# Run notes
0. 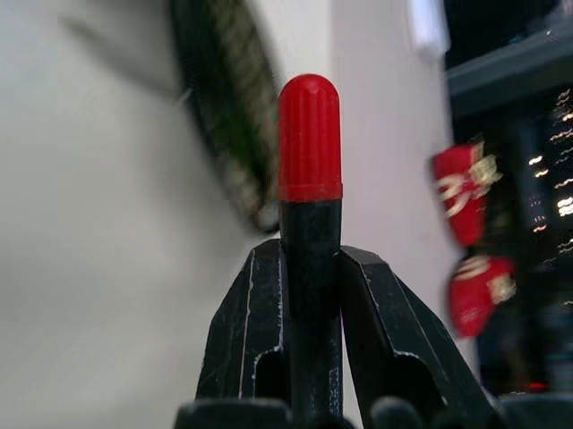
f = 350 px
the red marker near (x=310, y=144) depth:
8.8 cm
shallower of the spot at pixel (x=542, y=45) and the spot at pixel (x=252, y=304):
the spot at pixel (x=252, y=304)
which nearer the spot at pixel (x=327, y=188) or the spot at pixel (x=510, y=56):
the spot at pixel (x=327, y=188)
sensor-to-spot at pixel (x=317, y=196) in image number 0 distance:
8.9 cm
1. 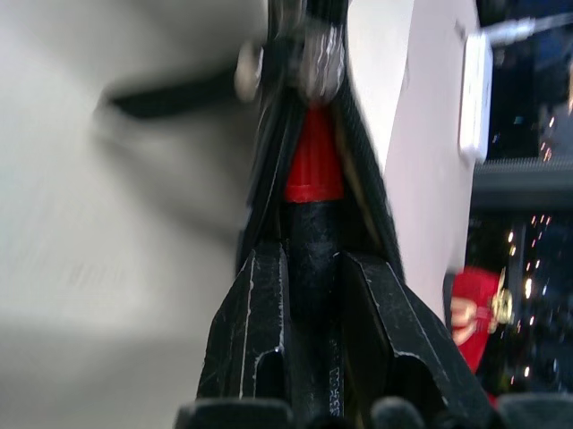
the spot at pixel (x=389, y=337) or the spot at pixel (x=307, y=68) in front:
the spot at pixel (x=389, y=337)
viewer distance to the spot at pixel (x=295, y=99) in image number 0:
8.9 cm
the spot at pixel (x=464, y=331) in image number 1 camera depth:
50.1 cm
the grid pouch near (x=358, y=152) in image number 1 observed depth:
8.8 cm
